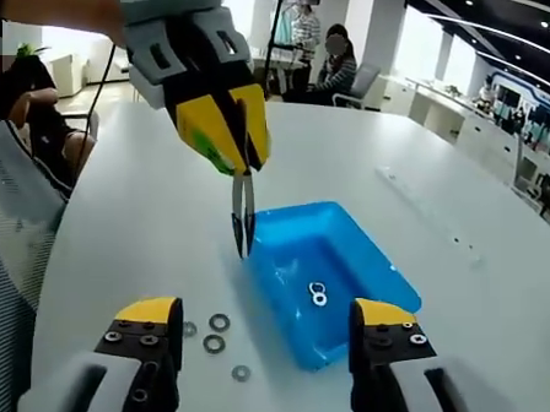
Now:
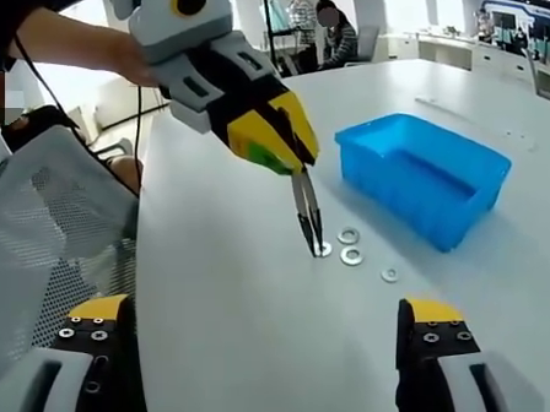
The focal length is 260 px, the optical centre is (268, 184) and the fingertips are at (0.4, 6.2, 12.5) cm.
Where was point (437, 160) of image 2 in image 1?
[352, 261]
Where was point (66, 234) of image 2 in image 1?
out of view
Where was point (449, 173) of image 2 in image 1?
[359, 280]
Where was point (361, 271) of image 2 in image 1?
[217, 360]
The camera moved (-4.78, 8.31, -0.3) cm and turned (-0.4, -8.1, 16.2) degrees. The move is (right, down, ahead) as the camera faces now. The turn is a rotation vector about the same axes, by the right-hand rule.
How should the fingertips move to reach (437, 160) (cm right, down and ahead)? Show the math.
Match in image 1: (352, 261)
Lens distortion: too large to triangulate
Estimated depth ≈ 26.5 cm
Right of the camera ≈ 20.4 cm
Down from the camera ≈ -3.0 cm
From the fingertips = (right, down, depth) - fingertips = (20.4, -3.0, 26.5) - (0.4, 6.2, 12.5) = (20.0, -9.2, 14.0) cm
Between the fingers? no
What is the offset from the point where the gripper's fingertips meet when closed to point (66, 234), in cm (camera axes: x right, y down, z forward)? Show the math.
Match in image 1: out of view, so can't triangulate
Estimated depth ≈ 20.5 cm
Right of the camera ≈ -20.8 cm
Down from the camera ≈ 5.2 cm
From the fingertips = (right, down, depth) - fingertips = (-20.8, 5.2, 20.5) - (0.4, 6.2, 12.5) = (-21.2, -1.0, 8.0) cm
Between the fingers? no
